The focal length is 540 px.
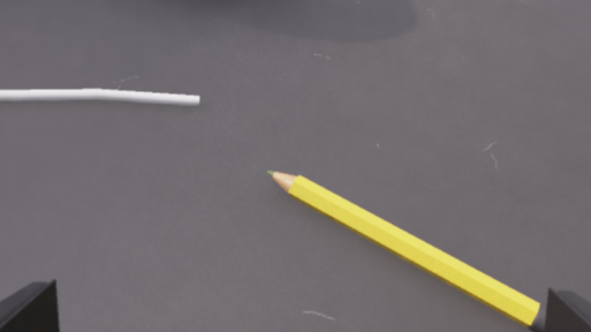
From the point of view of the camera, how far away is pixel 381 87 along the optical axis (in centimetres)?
33.9

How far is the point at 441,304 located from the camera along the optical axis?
0.209 metres

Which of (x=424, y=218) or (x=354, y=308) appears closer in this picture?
(x=354, y=308)

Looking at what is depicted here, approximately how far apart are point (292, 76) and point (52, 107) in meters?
0.137

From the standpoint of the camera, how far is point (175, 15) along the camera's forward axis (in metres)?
0.364

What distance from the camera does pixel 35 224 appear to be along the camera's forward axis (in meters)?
0.202

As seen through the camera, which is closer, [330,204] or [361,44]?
[330,204]

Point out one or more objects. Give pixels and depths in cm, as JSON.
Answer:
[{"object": "pencil", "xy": [416, 253], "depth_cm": 21.6}]

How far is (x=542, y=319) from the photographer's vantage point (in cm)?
20.0

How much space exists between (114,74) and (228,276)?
0.490ft

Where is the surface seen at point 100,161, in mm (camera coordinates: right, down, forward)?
(-85, -2, 236)

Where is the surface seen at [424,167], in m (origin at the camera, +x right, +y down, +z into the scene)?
(0.067, 0.001, 0.279)

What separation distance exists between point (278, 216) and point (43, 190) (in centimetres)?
9.6

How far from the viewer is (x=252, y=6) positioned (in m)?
0.401

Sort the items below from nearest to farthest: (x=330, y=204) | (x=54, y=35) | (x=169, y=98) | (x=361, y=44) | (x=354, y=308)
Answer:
1. (x=354, y=308)
2. (x=330, y=204)
3. (x=169, y=98)
4. (x=54, y=35)
5. (x=361, y=44)

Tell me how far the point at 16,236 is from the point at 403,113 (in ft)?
0.702

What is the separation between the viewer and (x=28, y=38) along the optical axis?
305mm

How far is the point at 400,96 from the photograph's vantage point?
1.097ft
